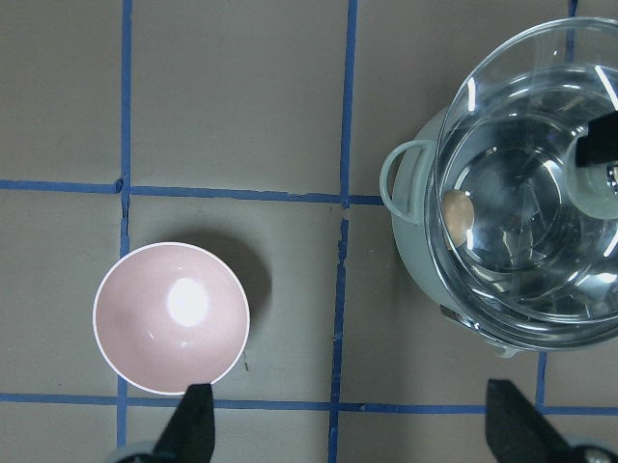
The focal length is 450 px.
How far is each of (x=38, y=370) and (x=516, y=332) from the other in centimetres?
50.1

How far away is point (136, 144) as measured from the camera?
48.5 centimetres

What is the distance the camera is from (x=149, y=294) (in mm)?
484

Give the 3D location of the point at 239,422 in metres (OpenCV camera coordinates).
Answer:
(-0.082, 0.217, 0.512)

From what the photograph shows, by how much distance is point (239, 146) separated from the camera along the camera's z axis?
19.28 inches

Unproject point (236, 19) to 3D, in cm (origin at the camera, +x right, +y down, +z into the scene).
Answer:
(-8.1, -22.9, 48.0)

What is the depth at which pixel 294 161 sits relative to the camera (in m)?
0.493

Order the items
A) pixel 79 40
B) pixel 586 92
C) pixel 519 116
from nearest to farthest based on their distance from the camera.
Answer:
pixel 586 92, pixel 519 116, pixel 79 40

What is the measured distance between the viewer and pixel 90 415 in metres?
0.505

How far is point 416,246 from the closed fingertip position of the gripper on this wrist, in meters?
0.256

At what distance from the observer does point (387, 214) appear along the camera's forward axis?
50.2 centimetres

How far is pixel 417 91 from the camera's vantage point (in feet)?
1.616

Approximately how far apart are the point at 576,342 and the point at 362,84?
0.328 meters

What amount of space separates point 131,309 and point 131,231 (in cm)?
8.5

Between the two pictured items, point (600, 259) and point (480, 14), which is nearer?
point (600, 259)

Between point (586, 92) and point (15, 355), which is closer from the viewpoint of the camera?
point (586, 92)

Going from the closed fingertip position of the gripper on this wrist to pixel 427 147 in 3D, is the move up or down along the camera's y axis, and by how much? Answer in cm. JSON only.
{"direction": "up", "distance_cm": 13.1}

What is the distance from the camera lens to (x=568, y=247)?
0.464 meters

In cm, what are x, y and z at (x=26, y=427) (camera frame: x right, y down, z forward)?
(-32.2, 22.0, 50.4)

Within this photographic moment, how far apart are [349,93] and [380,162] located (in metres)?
0.083

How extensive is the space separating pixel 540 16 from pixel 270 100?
1.020ft

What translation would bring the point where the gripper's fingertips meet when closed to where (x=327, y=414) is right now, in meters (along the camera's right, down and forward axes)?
(0.006, 0.151, 0.355)

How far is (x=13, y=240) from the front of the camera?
0.488 metres

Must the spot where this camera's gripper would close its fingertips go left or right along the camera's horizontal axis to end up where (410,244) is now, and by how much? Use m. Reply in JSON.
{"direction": "right", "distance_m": 0.079}

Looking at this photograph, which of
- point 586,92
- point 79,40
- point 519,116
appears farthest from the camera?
point 79,40

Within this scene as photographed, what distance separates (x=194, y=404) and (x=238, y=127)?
39.6 cm

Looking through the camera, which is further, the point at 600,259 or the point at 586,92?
the point at 600,259
